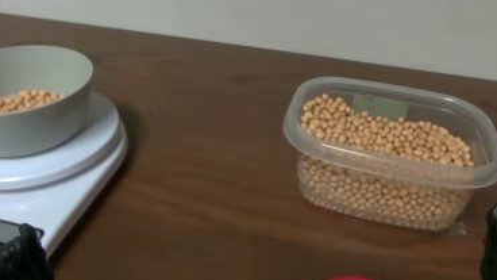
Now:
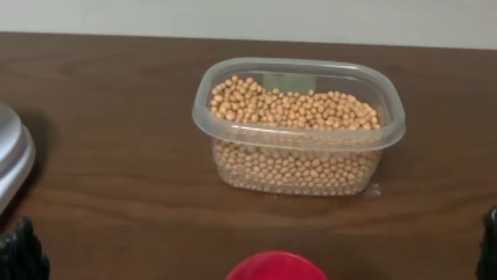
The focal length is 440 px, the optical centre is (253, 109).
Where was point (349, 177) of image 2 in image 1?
[435, 212]
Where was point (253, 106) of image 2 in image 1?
[341, 126]
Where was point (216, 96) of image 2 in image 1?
[307, 113]
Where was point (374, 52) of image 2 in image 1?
[465, 84]
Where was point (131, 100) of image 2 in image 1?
[217, 106]
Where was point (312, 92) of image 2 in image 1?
[402, 120]
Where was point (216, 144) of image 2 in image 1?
[303, 159]
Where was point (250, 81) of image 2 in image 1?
[339, 101]
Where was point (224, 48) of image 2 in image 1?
[309, 63]
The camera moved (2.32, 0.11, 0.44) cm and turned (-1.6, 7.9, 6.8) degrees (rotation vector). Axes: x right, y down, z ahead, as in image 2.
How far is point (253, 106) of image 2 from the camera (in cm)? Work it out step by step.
Match in image 1: (341, 126)
Lens distortion: small
Without the rotation = (341, 126) rotated by (1.6, -7.9, -6.8) degrees = (280, 107)
Shift in x = 280 - 253 = 27 px
Pixels from centre = 280 - 253 = 27 px
Depth = (focal length · move right - pixels from centre · move ahead) / shift = (440 · 2.32 - 27 · 0.44) / 27 = (1020.8 - 11.88) / 27 = 1008.92 / 27 = 37.4 cm
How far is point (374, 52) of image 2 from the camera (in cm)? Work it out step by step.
Match in image 1: (465, 84)
Lens distortion: small
Without the rotation = (465, 84) rotated by (1.6, -7.9, -6.8) degrees = (390, 53)
Shift in x = 390 - 374 = 16 px
Pixels from centre = 390 - 253 = 137 px
Depth = (focal length · move right - pixels from centre · move ahead) / shift = (440 · 2.32 - 137 · 0.44) / 16 = (1020.8 - 60.28) / 16 = 960.52 / 16 = 60.0 cm
